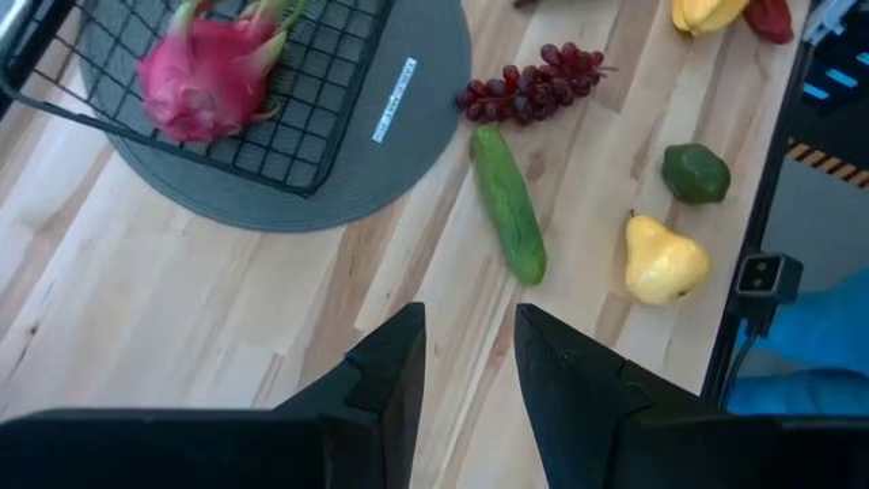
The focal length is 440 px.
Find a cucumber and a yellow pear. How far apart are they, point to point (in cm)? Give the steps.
Cucumber: at (498, 178), depth ≈ 41.7 cm
Yellow pear: at (668, 270), depth ≈ 39.6 cm
Offset across the image ≈ 17.4 cm
Depth offset = 41.7 − 39.6 = 2.1 cm
Distance = √(offset across the image² + depth offset²) = √(17.4² + 2.1²) = 17.5 cm
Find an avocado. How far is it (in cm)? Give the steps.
Position in the image: (695, 171)
Edges: (695, 144), (695, 203)
Span in pixels = 203 − 144 = 59 px
Actual span ≈ 5.9 cm
Distance = focal length × actual span / span in pixels = 440 × 5.9 / 59 = 44.0 cm
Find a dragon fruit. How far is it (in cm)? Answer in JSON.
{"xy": [207, 65], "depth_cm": 33.5}
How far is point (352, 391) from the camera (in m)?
0.063
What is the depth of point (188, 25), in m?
0.334
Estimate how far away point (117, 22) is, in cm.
41.2
